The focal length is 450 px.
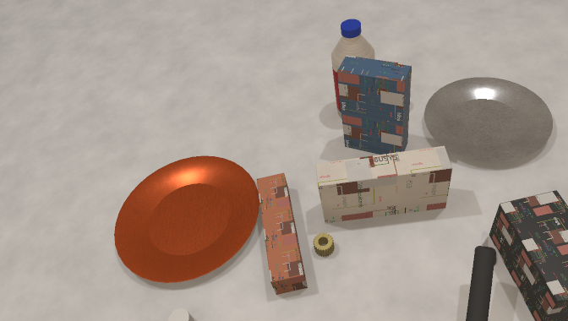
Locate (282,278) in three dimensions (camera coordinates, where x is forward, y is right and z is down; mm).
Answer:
(572, -2, 150)

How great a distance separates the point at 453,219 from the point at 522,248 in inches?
4.83

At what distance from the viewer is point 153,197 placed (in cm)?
73.8

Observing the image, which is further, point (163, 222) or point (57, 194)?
point (57, 194)

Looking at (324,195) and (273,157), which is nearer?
(324,195)

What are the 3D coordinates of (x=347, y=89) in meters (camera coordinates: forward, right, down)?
(0.645, 0.091, -0.101)

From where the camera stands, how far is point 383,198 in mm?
617

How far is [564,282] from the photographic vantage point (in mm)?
472

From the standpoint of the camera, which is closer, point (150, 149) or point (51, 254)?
point (51, 254)

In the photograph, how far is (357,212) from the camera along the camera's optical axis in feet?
2.100

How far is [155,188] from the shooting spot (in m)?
0.746

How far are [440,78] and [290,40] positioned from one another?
329 mm

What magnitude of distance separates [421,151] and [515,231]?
0.149 meters

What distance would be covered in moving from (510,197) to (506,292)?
146mm

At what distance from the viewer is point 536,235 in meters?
0.511

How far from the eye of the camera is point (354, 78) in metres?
0.622

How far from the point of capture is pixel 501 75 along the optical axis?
79.0 centimetres
